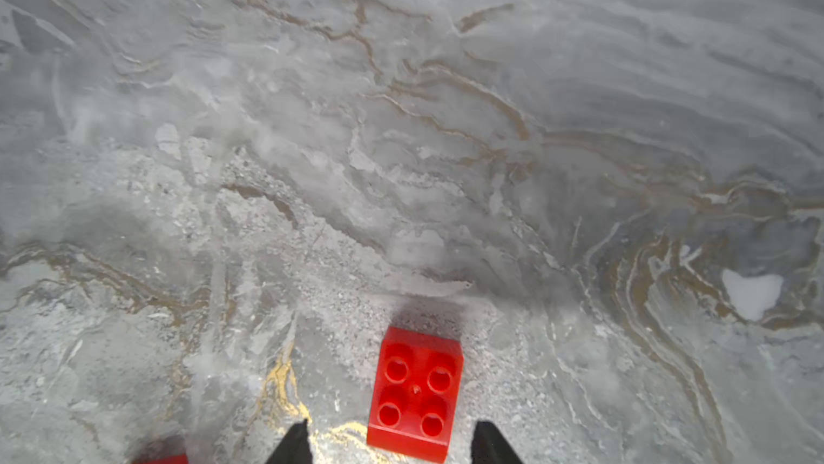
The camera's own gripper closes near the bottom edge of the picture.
Counting only the direction the gripper points, the red lego brick at 419,360 is ahead of the jaw tips by 44mm.
